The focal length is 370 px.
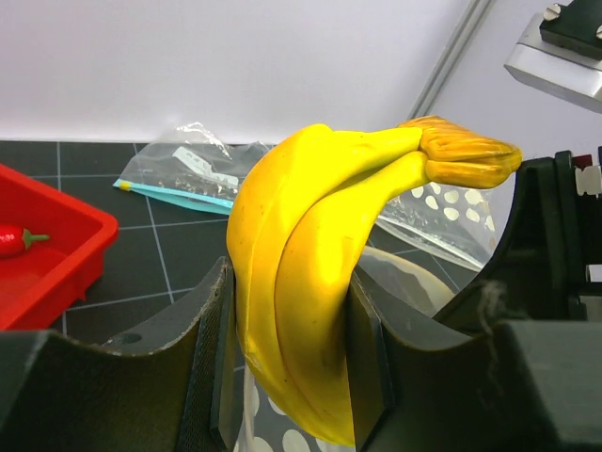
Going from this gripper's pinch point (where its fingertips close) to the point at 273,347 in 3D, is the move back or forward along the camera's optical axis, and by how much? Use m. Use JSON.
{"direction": "back", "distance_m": 0.025}

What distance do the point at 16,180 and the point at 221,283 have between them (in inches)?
14.59

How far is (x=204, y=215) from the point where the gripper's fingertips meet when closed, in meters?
0.400

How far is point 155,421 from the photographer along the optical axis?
0.198 ft

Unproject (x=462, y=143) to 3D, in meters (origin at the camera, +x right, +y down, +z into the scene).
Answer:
(0.055, -0.029, 0.125)

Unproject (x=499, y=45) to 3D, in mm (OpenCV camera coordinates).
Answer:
(373, -343, 689)

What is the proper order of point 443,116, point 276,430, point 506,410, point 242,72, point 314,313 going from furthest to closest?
point 443,116, point 242,72, point 276,430, point 314,313, point 506,410

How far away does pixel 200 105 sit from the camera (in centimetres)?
62.2

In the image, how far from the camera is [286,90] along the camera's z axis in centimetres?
67.5

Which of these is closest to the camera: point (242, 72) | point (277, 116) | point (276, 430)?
point (276, 430)

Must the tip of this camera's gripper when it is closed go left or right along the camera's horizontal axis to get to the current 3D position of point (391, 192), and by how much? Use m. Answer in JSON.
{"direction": "right", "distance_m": 0.034}

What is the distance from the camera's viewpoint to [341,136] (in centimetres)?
12.7

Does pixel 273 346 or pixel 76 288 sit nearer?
pixel 273 346

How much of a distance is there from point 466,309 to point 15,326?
0.321m

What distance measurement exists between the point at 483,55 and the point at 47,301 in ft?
2.658

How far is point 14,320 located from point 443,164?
31.5 centimetres

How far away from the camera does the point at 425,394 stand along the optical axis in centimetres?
5.5

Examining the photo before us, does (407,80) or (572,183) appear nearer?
(572,183)

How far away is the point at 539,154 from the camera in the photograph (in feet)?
2.120

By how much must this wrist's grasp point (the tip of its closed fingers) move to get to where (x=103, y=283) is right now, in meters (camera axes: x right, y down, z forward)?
(-0.213, 0.043, 0.252)

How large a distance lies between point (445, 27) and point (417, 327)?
814 mm

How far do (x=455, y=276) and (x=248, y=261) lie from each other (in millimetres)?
551

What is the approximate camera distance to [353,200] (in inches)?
4.81

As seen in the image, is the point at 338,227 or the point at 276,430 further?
the point at 276,430

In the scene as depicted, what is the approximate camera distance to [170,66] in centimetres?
55.7

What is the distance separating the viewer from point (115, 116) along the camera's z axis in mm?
572

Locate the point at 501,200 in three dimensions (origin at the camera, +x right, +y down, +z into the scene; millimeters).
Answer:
(386, -54, 709)
